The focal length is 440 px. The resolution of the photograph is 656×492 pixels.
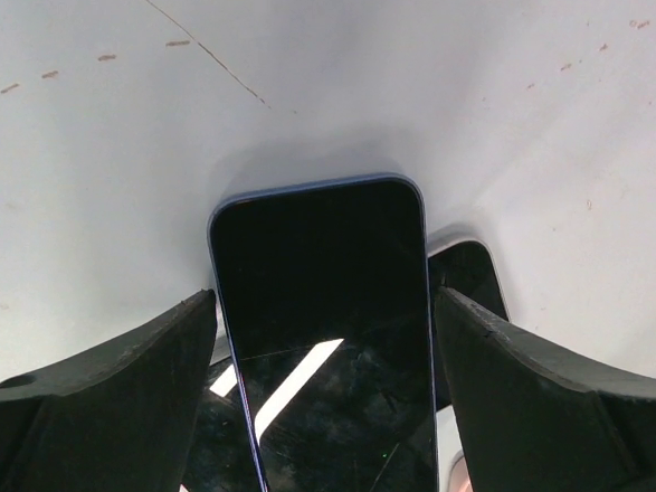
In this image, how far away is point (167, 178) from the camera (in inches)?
5.26

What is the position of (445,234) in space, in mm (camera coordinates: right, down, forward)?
(44, -4, 164)

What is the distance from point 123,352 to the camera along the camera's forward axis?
0.092 m

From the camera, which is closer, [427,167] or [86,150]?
[86,150]

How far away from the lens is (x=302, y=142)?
0.457 feet

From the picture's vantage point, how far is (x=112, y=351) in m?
0.093

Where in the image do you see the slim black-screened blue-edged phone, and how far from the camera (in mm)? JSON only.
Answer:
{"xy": [325, 371], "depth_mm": 157}

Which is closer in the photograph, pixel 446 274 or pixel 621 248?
pixel 446 274

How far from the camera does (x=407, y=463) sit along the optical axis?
0.574ft

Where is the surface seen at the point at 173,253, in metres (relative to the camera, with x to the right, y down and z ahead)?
(-0.050, 0.002, 0.142)

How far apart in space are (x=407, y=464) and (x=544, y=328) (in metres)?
0.086

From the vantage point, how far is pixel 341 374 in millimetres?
158

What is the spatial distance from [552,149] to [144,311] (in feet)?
0.517

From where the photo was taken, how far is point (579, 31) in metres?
0.148

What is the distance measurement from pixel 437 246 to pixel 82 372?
122 mm

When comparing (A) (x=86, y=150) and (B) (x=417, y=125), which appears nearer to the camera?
(A) (x=86, y=150)

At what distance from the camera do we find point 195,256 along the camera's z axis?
0.474 ft

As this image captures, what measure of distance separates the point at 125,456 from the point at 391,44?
129 mm
